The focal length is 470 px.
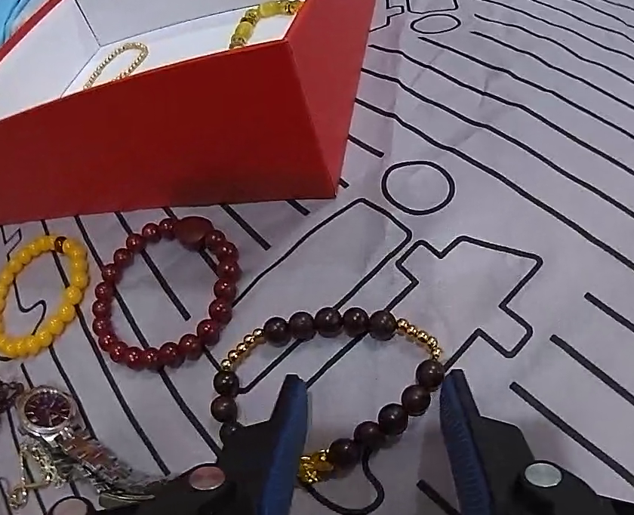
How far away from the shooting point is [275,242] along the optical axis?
16.6 cm

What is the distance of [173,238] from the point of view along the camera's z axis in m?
0.18

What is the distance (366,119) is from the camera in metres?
0.19

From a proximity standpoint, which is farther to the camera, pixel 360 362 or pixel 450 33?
pixel 450 33

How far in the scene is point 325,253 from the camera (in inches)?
6.20

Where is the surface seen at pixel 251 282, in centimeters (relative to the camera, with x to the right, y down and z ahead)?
(-2.2, 0.8, 15.9)

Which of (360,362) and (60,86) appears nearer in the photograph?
(360,362)

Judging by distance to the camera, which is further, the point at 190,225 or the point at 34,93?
the point at 34,93

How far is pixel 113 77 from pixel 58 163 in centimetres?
14.2

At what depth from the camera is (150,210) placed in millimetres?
193

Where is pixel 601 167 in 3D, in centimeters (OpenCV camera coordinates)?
(10.4, -3.5, 14.8)

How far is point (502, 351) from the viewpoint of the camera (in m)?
0.12

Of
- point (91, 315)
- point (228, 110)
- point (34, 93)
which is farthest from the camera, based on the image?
point (34, 93)

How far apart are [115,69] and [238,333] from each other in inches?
9.38

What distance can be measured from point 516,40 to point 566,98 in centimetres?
5.1

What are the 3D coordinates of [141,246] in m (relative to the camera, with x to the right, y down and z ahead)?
(-0.071, -0.005, 0.180)

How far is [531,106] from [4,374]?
25.4 cm

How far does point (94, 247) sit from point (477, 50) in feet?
0.65

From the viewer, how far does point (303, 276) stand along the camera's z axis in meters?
0.15

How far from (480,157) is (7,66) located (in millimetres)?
293

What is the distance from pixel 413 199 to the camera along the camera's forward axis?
0.16 metres

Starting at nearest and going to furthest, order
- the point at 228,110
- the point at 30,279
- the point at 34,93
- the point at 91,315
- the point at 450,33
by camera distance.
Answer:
1. the point at 228,110
2. the point at 91,315
3. the point at 30,279
4. the point at 450,33
5. the point at 34,93

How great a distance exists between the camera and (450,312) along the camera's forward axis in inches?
5.31
